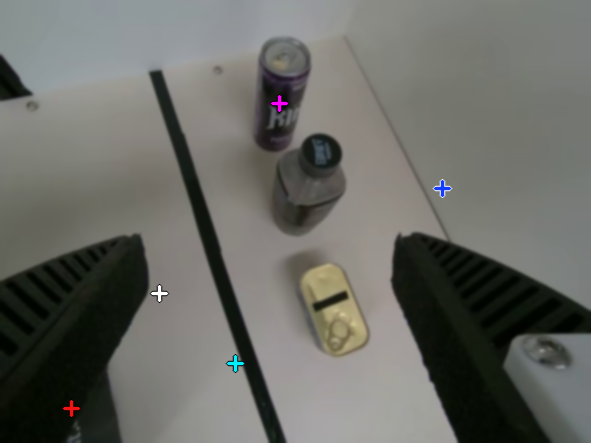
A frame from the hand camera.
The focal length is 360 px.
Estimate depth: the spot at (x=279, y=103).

41.6 centimeters

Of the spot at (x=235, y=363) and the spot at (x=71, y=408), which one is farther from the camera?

The spot at (x=235, y=363)

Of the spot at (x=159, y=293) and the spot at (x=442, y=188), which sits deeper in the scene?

The spot at (x=442, y=188)

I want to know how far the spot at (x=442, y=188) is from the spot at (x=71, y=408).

49.5 centimeters

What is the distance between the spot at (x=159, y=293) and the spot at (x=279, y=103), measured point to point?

26.3 centimeters

